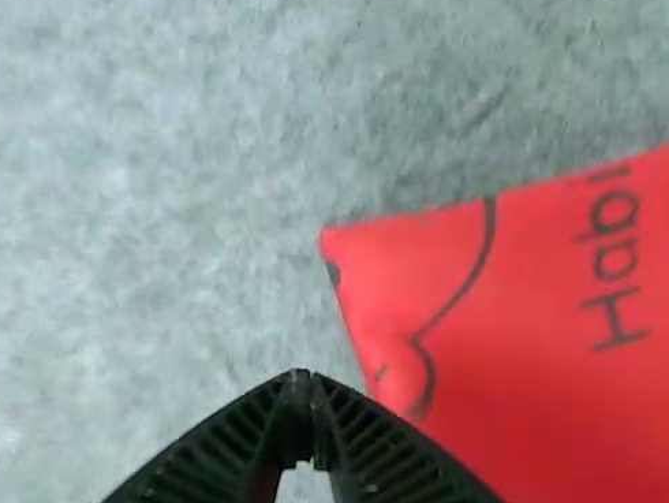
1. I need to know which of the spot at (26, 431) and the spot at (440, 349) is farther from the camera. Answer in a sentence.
The spot at (26, 431) is further away.
